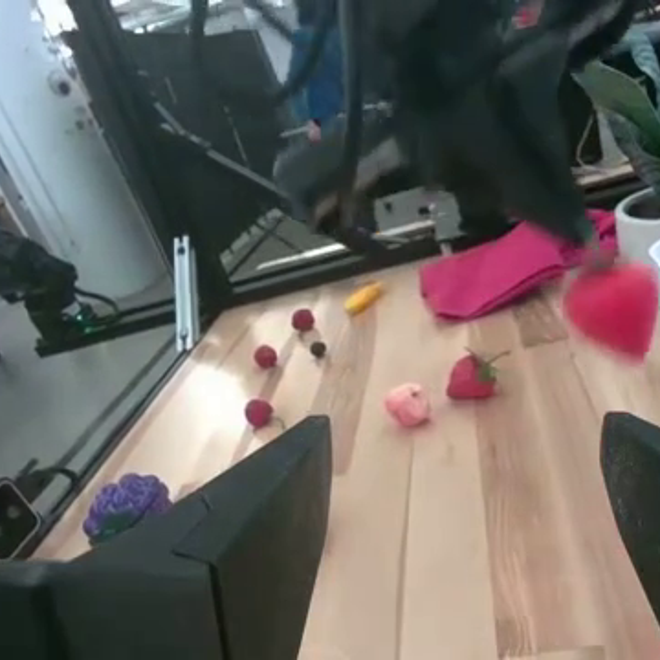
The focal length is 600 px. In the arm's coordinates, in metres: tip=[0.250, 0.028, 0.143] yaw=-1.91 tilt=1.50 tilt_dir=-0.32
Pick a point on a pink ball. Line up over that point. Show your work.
Pink ball: at (406, 402)
Spot straight below the gripper: below the image
Offset right in the image ≈ -0.051 m
Offset up in the image ≈ 0.264 m
Image right, in the arm's axes = (cos(yaw), sin(yaw)) = (cos(-1.91), sin(-1.91)) = (-0.333, -0.943)
Image up, in the arm's axes = (-sin(yaw), cos(yaw)) = (0.943, -0.333)
Move = offset right * image right + offset up * image up = -0.051 * (-0.333, -0.943) + 0.264 * (0.943, -0.333) = (0.266, -0.040) m
Target = tip + move = (0.250, 0.028) + (0.266, -0.040) = (0.516, -0.012) m
Length of the move = sqrt(0.266^2 + (-0.040)^2) = 0.269 m
Lined up already (within 0.02 m)? 0.269 >= 0.02, so no
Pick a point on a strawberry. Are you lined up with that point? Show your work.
Strawberry: at (472, 374)
Spot straight below the gripper: below the image
Offset right in the image ≈ -0.003 m
Offset up in the image ≈ 0.284 m
Image right, in the arm's axes = (cos(yaw), sin(yaw)) = (cos(-1.91), sin(-1.91)) = (-0.333, -0.943)
Image up, in the arm's axes = (-sin(yaw), cos(yaw)) = (0.943, -0.333)
Move = offset right * image right + offset up * image up = -0.003 * (-0.333, -0.943) + 0.284 * (0.943, -0.333) = (0.269, -0.092) m
Target = tip + move = (0.250, 0.028) + (0.269, -0.092) = (0.519, -0.064) m
Length of the move = sqrt(0.269^2 + (-0.092)^2) = 0.284 m
Lined up (within 0.02 m)? 0.284 >= 0.02, so no
